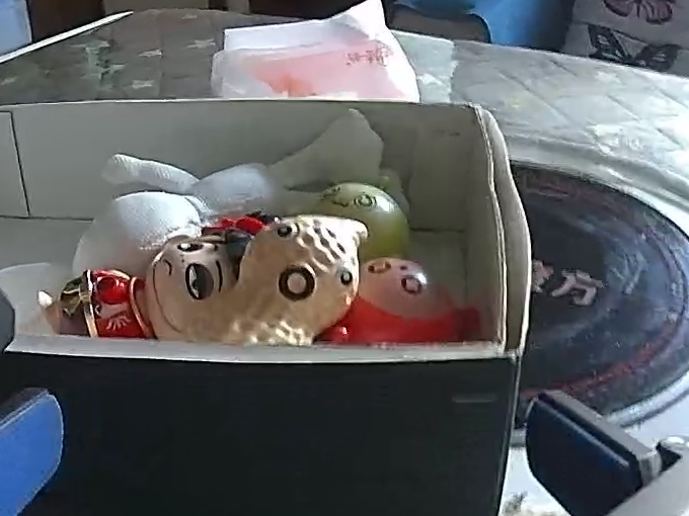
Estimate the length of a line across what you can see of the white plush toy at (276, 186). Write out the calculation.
Actual size: about 13.1 cm
Edge pixels: (94, 221), (381, 166)
Size in pixels = sqrt((381 - 94)^2 + (221 - 166)^2) = 292 px
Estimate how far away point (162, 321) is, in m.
0.250
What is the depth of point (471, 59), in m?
0.609
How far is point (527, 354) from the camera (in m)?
0.288
